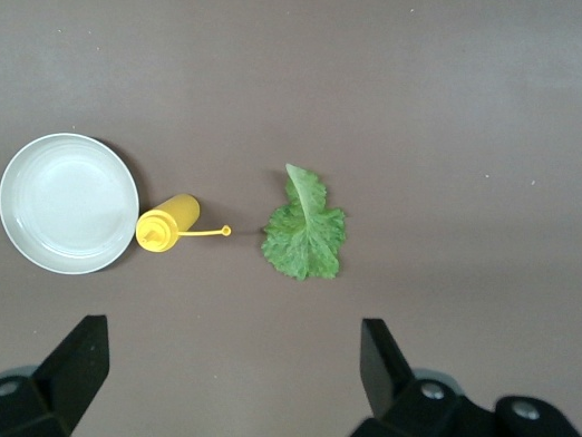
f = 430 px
### After a horizontal flip of the picture, would the lettuce leaf seen at 306,230 sit further to the right or left than the yellow squeeze bottle seen at 166,225?
1) right
2) left
2

### Do you disagree or agree: the gripper isn't to the left of the yellow squeeze bottle seen at 166,225 in the wrist camera image.
1) disagree
2) agree
2

